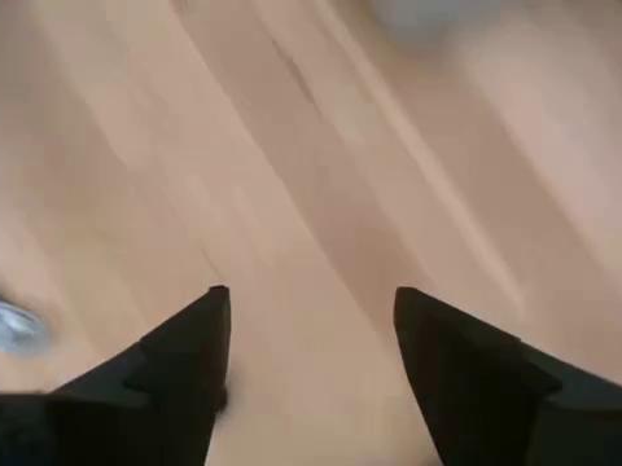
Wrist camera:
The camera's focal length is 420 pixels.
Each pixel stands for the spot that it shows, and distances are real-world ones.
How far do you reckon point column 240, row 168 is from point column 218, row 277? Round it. Around 8 centimeters.
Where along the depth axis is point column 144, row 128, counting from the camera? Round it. Around 30 centimeters.
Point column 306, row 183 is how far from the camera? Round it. Around 29 centimeters.
